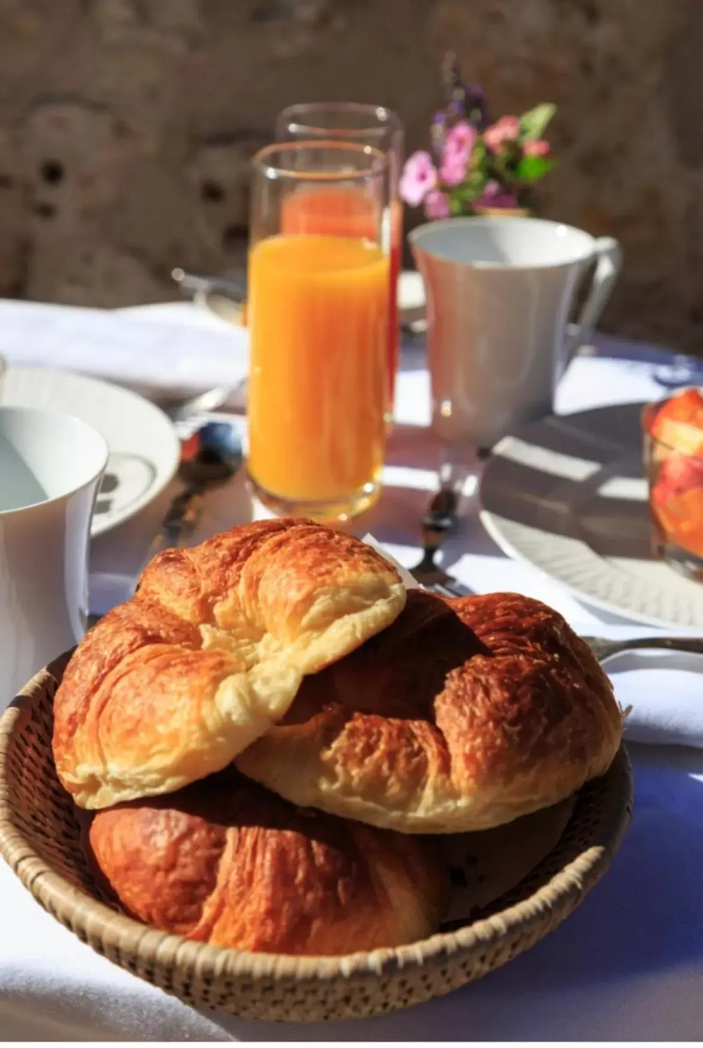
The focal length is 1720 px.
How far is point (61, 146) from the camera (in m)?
1.17
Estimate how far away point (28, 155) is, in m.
1.17
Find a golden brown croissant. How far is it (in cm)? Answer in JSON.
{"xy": [446, 720], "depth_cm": 47.9}
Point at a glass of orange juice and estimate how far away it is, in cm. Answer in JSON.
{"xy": [316, 326], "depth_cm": 67.9}
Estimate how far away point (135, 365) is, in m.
0.80
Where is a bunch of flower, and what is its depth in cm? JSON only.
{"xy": [476, 155], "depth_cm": 86.1}
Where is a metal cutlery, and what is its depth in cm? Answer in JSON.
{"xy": [198, 478], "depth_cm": 70.0}
